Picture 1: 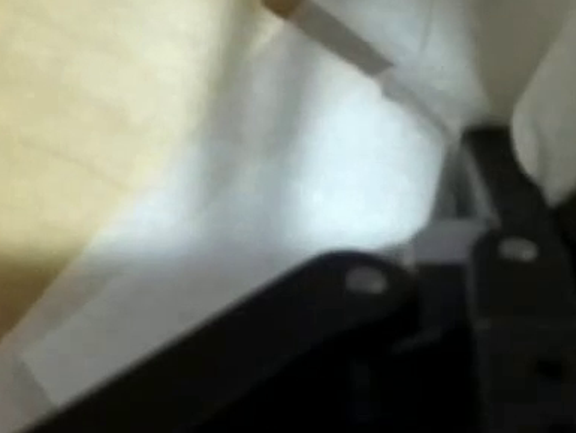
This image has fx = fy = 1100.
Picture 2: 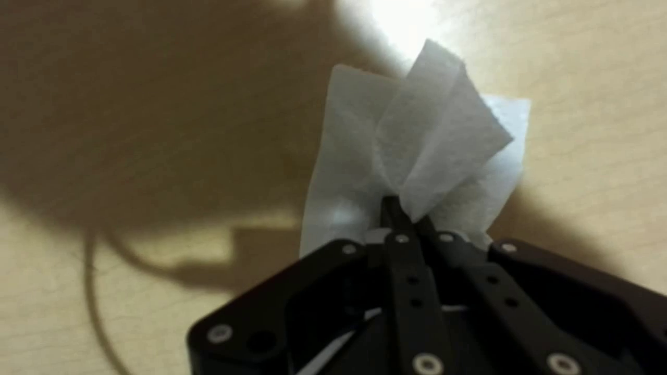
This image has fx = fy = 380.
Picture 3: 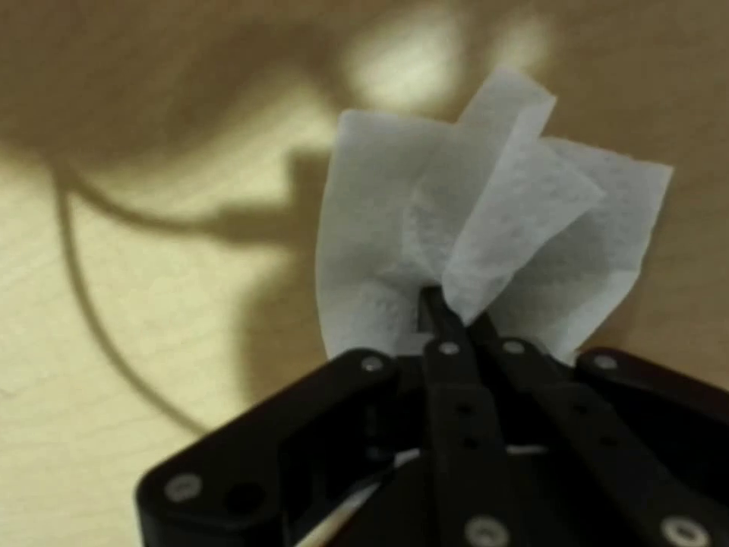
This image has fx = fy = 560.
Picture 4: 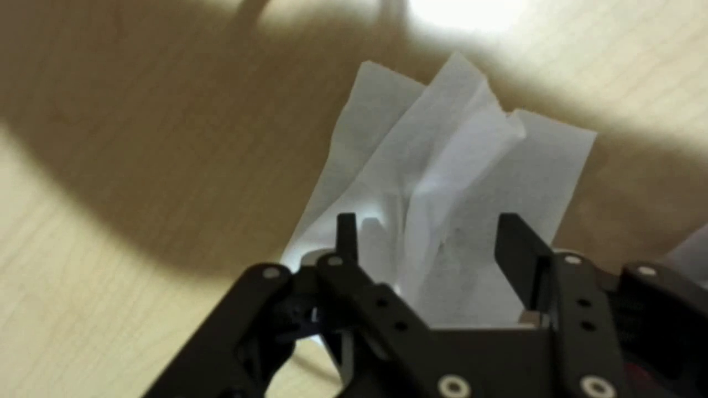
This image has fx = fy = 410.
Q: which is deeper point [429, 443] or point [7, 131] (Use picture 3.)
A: Point [7, 131]
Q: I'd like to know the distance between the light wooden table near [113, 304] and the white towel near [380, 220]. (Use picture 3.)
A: 0.10 m
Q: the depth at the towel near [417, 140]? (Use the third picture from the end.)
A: 0.16 m
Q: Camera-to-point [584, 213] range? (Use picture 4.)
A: 0.19 m
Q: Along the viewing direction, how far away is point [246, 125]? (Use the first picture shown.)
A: 0.17 m
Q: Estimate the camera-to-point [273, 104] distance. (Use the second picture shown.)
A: 0.18 m
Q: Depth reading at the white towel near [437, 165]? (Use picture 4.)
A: 0.20 m
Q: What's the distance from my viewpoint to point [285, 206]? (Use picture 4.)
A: 0.22 m
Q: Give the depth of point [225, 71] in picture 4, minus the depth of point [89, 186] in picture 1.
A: 0.04 m
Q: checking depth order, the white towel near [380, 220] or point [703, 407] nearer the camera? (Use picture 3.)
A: Point [703, 407]
